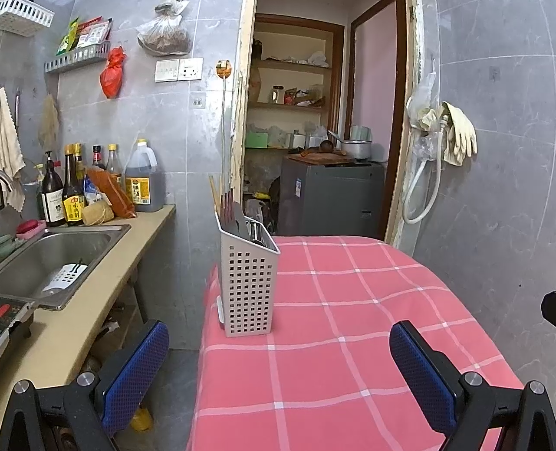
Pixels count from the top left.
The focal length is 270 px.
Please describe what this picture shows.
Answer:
The picture shows a kitchen with grey tiled walls, a metal sink and bottles on a counter at the left, a pink table holding a perforated utensil container, and gripper fingers in the foreground.
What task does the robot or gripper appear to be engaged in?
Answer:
Possibly preparing to handle kitchen items
Is the distance from the camera to the white holder at (247,291) smaller than the distance from the camera to the sink at (63,256)?
Answer:
Yes
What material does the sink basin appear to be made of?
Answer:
Metal, likely stainless steel
What's the range from the camera to pixel (186,109)? Answer in a sentence.
Answer:
In this image, the depth of pixel (186,109) is roughly 84 centimetres.
